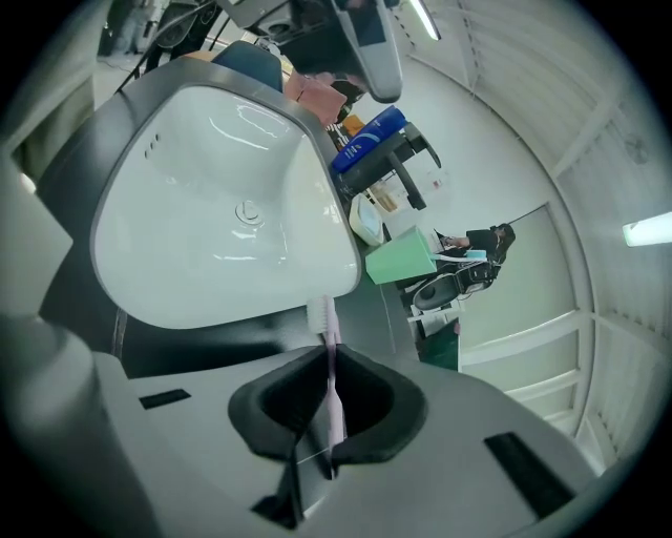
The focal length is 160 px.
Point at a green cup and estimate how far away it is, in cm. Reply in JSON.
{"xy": [402, 259], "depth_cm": 19.9}
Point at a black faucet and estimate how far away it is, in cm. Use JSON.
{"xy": [389, 156], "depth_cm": 23.7}
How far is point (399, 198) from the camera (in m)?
2.036
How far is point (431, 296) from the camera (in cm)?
129.0
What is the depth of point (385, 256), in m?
0.221
